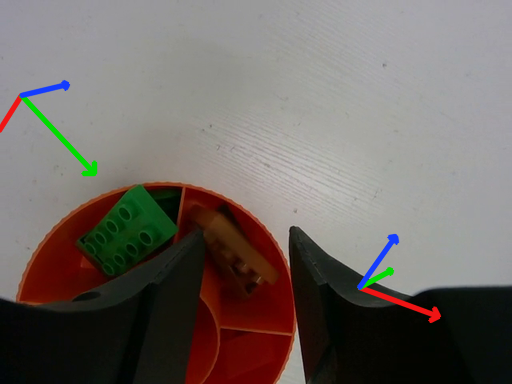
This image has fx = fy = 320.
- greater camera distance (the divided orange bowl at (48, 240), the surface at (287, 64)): The surface at (287, 64).
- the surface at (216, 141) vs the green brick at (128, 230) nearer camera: The green brick at (128, 230).
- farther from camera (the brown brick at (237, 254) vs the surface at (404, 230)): The surface at (404, 230).
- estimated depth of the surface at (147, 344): 7 centimetres.
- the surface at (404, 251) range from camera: 29 centimetres.
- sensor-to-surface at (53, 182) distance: 25 centimetres.
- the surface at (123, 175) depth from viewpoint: 26 centimetres.
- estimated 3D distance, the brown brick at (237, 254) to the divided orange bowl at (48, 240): 10 centimetres.
